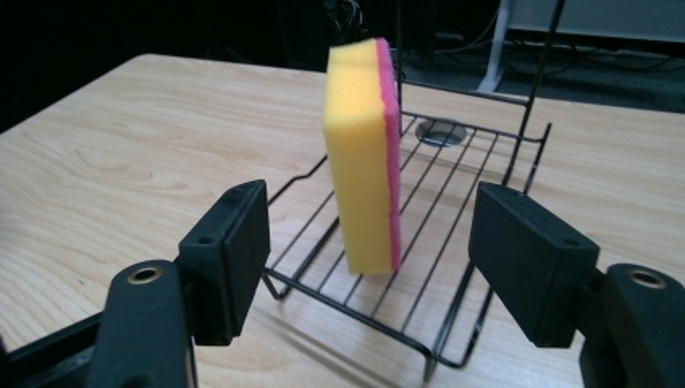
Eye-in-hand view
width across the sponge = 1 in
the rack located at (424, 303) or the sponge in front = the sponge
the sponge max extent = 5 in
